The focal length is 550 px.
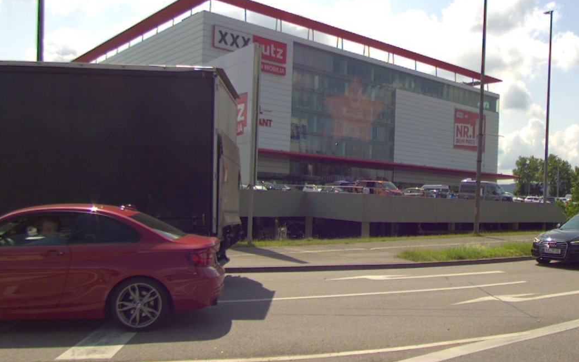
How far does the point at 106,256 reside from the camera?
21.3 ft

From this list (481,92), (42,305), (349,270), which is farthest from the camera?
(481,92)

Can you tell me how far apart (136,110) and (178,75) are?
0.92m

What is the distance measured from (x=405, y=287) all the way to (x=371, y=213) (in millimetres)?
15606

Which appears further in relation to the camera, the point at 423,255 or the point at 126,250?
the point at 423,255

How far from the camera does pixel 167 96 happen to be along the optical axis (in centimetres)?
980

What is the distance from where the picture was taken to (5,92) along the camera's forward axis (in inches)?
389

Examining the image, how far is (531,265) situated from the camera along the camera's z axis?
1397 cm

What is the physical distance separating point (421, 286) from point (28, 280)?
6.61 meters

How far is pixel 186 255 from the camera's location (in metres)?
6.62

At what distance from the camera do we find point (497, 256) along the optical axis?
15.4 meters

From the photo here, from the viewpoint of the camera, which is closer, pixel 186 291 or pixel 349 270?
pixel 186 291

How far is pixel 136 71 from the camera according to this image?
9929 millimetres

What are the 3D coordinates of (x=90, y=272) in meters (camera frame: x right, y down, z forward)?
(-2.22, 1.00, 6.42)

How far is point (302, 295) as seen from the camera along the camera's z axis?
9.13 meters

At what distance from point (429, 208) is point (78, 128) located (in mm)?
21365

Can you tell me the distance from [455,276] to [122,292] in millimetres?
7654

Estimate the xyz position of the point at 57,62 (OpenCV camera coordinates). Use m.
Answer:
(-3.89, -1.92, 9.88)

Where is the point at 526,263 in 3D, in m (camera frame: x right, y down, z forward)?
(6.67, 2.21, 14.79)

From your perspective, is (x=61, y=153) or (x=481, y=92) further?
(x=481, y=92)

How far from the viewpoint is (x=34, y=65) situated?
390 inches

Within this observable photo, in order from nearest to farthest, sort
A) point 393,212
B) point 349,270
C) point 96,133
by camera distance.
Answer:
point 96,133 < point 349,270 < point 393,212

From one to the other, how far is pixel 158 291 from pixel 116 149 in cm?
402
